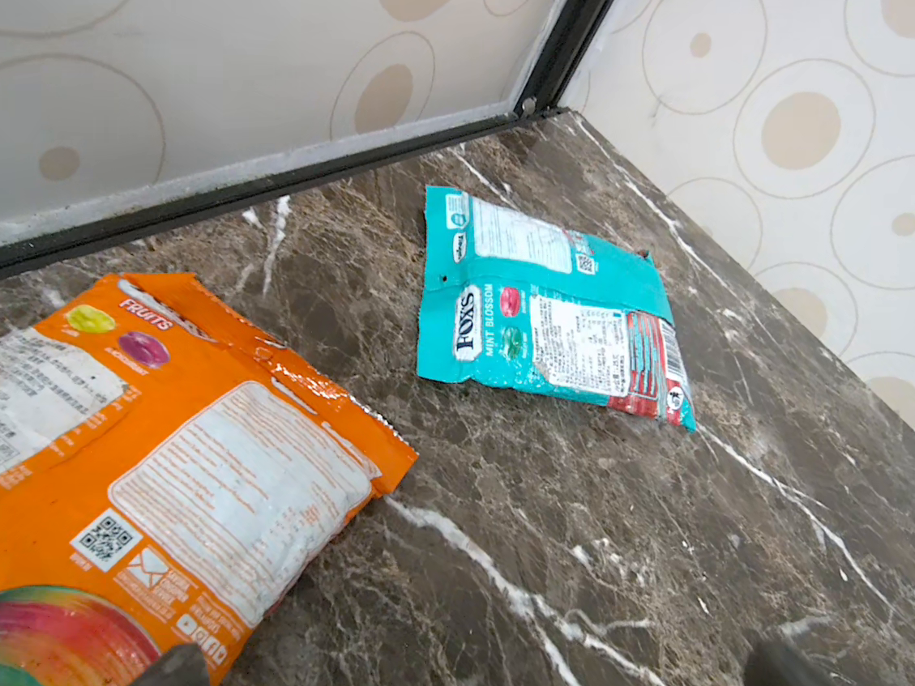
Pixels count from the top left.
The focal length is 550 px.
With 9 cm more along my pointing direction, would I still be short of the orange snack packet at (43,487)?
=> no
Is the teal packet at (546,304) on the left or right of the gripper as seen in the photo?
=> right
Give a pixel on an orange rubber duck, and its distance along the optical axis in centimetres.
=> not in frame
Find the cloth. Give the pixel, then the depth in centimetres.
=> not visible
